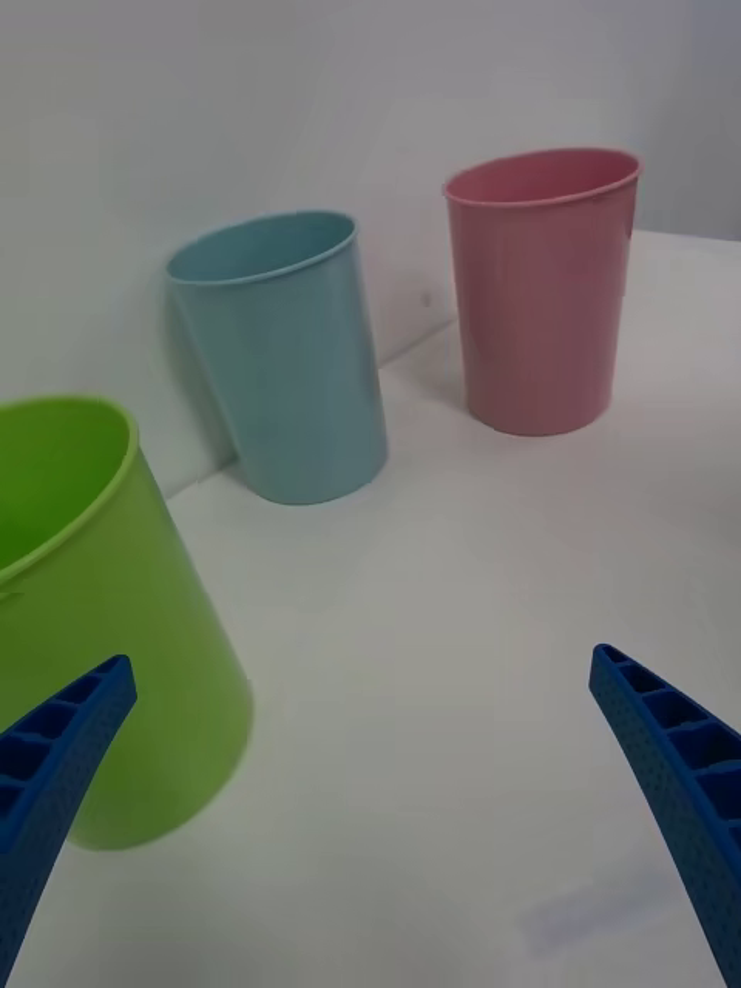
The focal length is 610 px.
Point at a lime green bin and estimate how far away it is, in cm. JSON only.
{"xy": [93, 632], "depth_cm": 27.1}
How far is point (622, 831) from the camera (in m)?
0.321
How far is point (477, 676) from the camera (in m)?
0.413
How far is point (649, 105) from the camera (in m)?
0.926
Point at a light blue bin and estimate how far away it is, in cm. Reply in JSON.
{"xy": [286, 365], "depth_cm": 49.1}
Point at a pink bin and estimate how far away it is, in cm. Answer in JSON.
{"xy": [541, 294], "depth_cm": 51.6}
